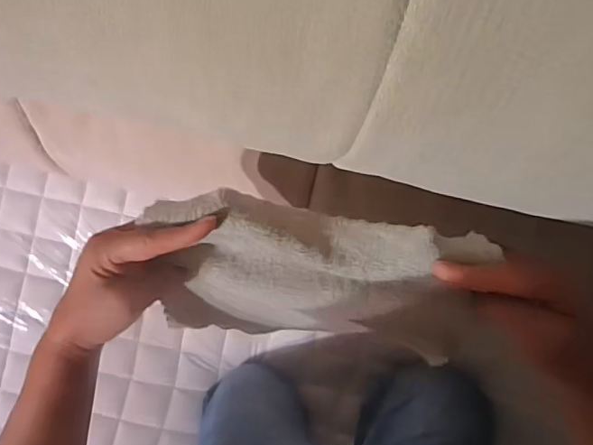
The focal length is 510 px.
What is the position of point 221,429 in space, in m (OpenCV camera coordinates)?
(-0.100, 0.267, 0.666)

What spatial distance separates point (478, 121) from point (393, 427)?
0.55m

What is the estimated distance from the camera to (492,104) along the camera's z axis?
0.23 metres

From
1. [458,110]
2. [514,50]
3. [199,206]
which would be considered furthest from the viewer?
[199,206]

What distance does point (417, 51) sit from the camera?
0.22 m

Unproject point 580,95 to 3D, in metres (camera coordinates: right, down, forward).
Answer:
(0.115, -0.053, 0.225)

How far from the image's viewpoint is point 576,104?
0.23m

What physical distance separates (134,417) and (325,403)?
0.32 meters

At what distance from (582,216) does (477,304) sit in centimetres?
10.0

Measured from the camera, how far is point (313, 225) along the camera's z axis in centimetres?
37.0

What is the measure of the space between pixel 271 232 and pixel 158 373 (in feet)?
1.92

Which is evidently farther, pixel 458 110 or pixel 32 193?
pixel 32 193

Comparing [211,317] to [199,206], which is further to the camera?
[211,317]

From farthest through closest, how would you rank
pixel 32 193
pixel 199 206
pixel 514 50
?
pixel 32 193 → pixel 199 206 → pixel 514 50

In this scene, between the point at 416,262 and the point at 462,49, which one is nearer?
the point at 462,49

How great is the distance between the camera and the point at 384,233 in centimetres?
36.9

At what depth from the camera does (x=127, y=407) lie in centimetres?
84.9

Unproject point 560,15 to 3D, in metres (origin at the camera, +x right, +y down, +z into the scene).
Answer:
(0.098, -0.078, 0.203)

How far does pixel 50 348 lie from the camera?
13.95 inches

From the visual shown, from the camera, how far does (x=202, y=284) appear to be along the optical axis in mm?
413

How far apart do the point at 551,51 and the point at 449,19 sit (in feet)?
0.13

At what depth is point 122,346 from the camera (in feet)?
2.73

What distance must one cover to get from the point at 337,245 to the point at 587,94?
0.611 feet
